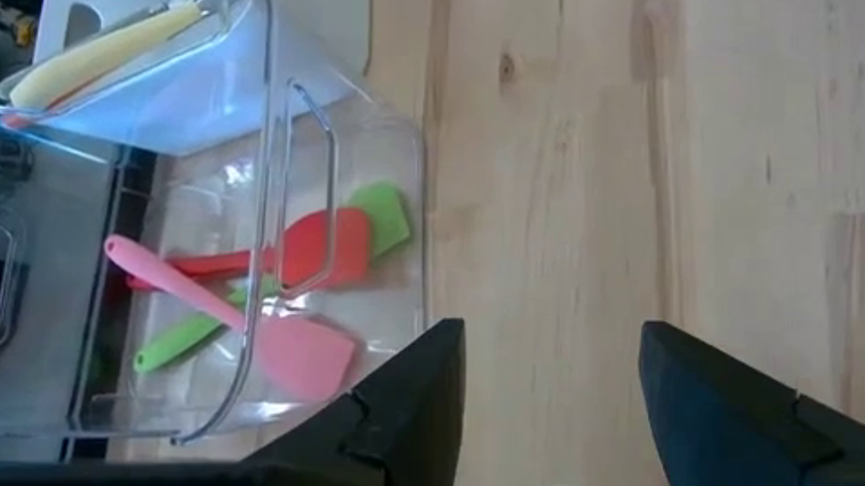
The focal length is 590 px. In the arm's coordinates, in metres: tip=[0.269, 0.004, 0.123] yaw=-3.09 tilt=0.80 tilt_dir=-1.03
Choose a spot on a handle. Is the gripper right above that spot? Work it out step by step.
Handle: at (69, 71)
Going straight down, the gripper lands at: (677, 394)
Offset right in the image ≈ -0.288 m
Offset up in the image ≈ 0.175 m
Image right, in the arm's axes = (cos(yaw), sin(yaw)) = (cos(-3.09), sin(-3.09)) = (-0.999, -0.052)
Image up, in the arm's axes = (-sin(yaw), cos(yaw)) = (0.052, -0.999)
Move = offset right × image right + offset up × image up = -0.288 × (-0.999, -0.052) + 0.175 × (0.052, -0.999) = (0.297, -0.160) m
Target = tip + move = (0.269, 0.004) + (0.297, -0.160) = (0.566, -0.156) m
Length of the move = √(0.297² + (-0.160)²) = 0.337 m
Lined up (within 0.02 m)? 0.337 ≥ 0.02, so no
